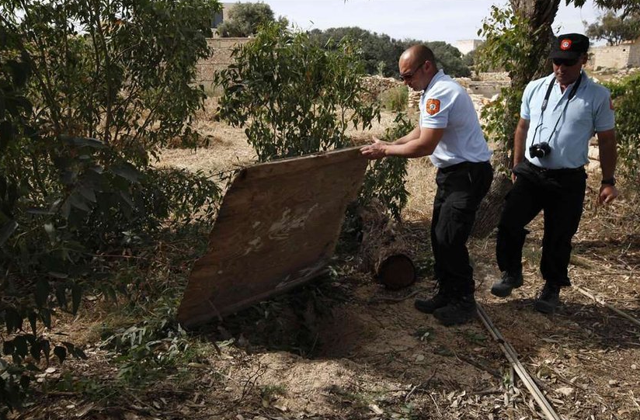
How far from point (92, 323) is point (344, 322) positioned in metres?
1.71

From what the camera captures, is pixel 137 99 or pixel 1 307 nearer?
pixel 1 307

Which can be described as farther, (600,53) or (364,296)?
(600,53)

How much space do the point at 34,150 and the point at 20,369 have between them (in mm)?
2356

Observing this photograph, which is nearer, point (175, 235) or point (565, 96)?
point (565, 96)

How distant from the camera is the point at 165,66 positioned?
16.9 feet

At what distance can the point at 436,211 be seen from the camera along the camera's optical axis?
419 centimetres

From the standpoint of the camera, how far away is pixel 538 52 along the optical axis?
5639 millimetres

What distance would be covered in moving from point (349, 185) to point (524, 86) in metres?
2.62

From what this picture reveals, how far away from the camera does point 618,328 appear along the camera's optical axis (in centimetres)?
431

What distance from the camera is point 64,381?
2945 millimetres

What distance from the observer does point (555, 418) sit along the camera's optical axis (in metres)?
3.22

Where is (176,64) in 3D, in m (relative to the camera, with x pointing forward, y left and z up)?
(5.11, 1.20, 1.21)

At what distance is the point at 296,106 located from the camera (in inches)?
208

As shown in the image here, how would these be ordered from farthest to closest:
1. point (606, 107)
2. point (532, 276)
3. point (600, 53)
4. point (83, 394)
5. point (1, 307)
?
1. point (600, 53)
2. point (532, 276)
3. point (606, 107)
4. point (83, 394)
5. point (1, 307)

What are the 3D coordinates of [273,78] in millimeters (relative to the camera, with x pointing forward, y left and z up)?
(5058, 382, 1086)

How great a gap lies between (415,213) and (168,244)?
299cm

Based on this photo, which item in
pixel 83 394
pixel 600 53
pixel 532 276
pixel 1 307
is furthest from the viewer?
pixel 600 53

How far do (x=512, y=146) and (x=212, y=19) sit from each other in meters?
3.03

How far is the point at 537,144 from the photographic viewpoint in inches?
163

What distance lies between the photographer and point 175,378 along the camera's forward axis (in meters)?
3.32

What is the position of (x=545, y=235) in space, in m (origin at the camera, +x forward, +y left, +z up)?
(4.38, -1.62, -0.18)

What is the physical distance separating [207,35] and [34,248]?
253cm
